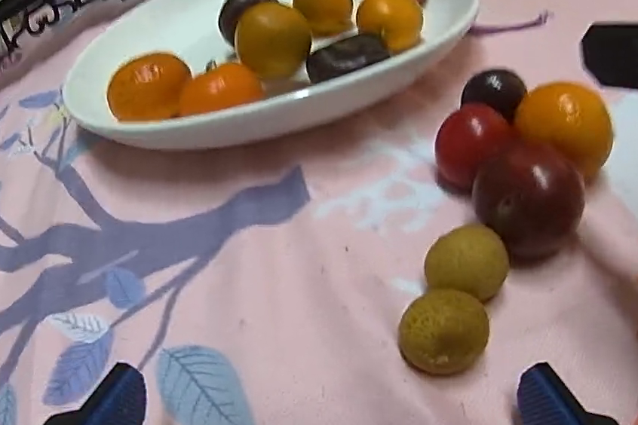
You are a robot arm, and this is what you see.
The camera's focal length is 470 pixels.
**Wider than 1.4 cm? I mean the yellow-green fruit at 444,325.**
yes

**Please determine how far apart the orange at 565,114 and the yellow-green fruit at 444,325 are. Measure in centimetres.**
About 9.0 cm.

